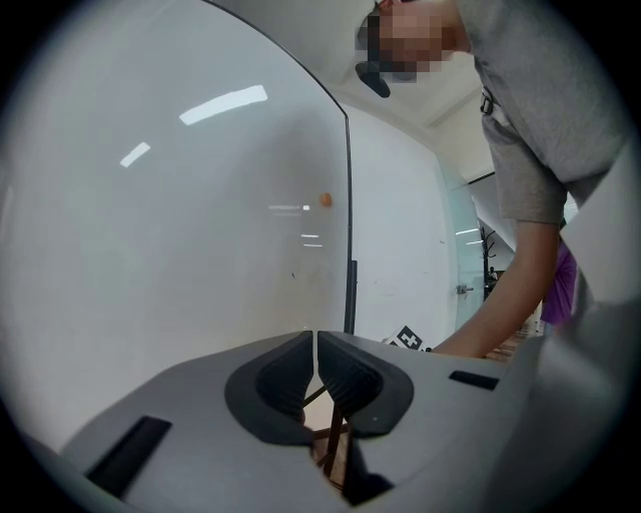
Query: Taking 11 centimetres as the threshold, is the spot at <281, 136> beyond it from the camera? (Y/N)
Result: Y
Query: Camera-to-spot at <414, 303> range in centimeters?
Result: Roughly 92 centimetres
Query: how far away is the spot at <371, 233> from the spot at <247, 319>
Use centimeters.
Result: Roughly 80 centimetres
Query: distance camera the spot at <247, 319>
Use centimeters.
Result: Roughly 18 centimetres
